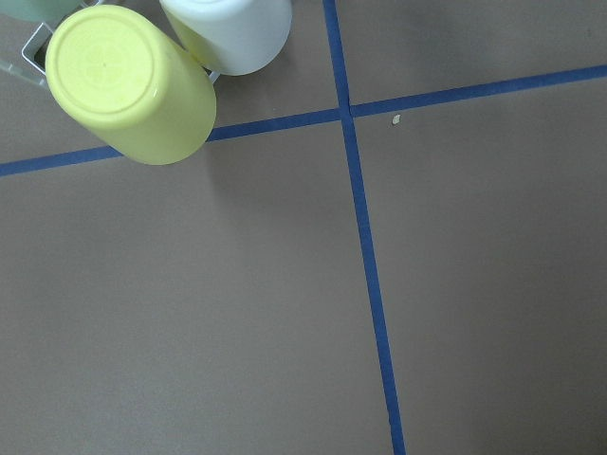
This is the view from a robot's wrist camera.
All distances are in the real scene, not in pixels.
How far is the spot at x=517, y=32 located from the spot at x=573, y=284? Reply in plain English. About 21.2 centimeters apart.
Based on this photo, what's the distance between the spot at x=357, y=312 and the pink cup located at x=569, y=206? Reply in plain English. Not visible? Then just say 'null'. null
